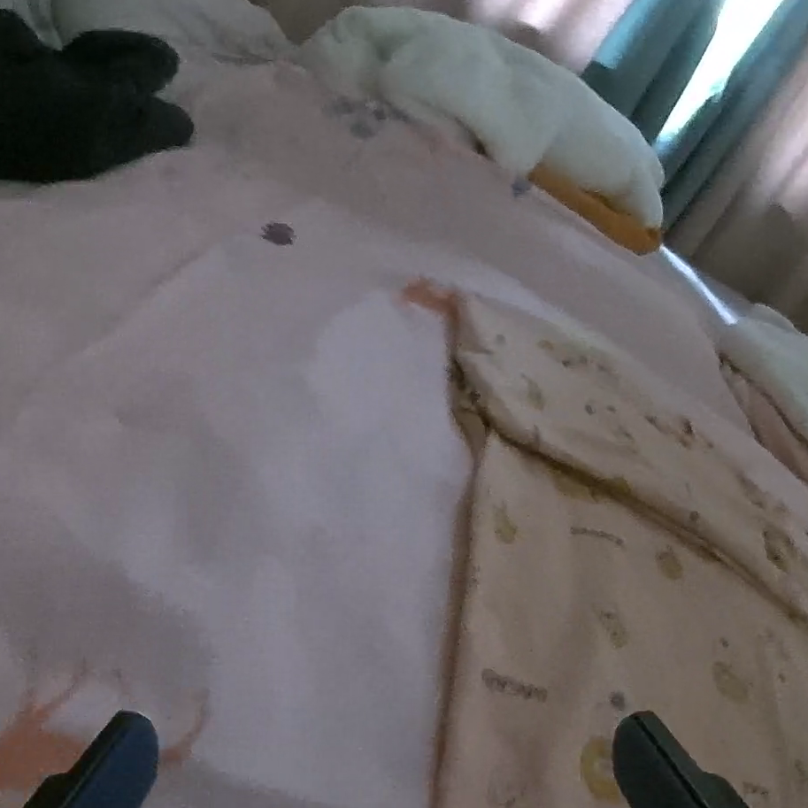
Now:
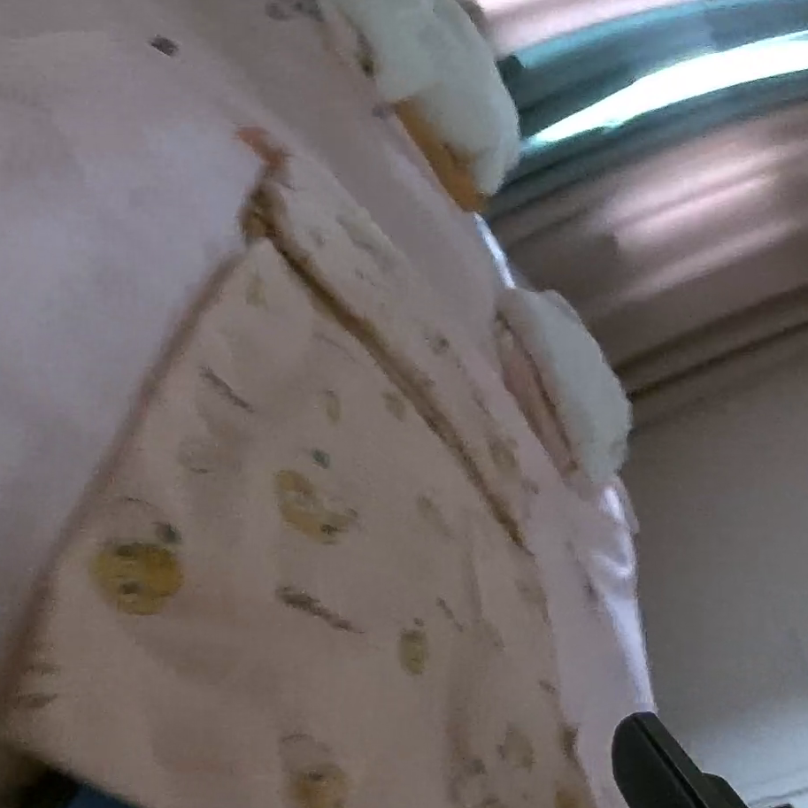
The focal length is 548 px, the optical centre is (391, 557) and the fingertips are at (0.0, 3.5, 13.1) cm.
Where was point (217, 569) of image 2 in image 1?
out of view
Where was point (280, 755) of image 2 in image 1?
out of view
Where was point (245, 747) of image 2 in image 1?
out of view
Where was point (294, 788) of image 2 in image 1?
out of view
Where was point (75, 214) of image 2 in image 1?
[283, 557]
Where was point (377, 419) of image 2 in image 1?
[657, 598]
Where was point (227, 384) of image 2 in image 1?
[512, 677]
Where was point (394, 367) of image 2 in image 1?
[657, 513]
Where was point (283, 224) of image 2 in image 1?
[498, 411]
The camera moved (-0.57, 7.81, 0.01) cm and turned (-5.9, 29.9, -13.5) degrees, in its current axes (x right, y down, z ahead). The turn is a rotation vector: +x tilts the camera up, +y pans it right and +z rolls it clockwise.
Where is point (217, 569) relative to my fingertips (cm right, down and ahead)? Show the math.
Same point in image 1: out of view, so can't triangulate
Depth ~ 13.5 cm
Right of the camera = (x - centre x) * depth / focal length = (217 - 391) * 13.5 / 548 = -4.3 cm
Down from the camera = (y - centre y) * depth / focal length = (569 - 557) * 13.5 / 548 = 0.3 cm
Offset = (right, down, depth) - fingertips = (-4.3, 0.3, 13.5) - (0.0, 3.5, 13.1) = (-4.3, -3.2, 0.4) cm
Between the fingers? no
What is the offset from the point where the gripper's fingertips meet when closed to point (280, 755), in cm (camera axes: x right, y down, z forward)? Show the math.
Same point in image 1: out of view, so can't triangulate
Depth ~ 12.2 cm
Right of the camera ~ -2.6 cm
Down from the camera ~ 4.7 cm
Offset = (right, down, depth) - fingertips = (-2.6, 4.7, 12.2) - (0.0, 3.5, 13.1) = (-2.6, 1.2, -0.9) cm
Between the fingers? maybe
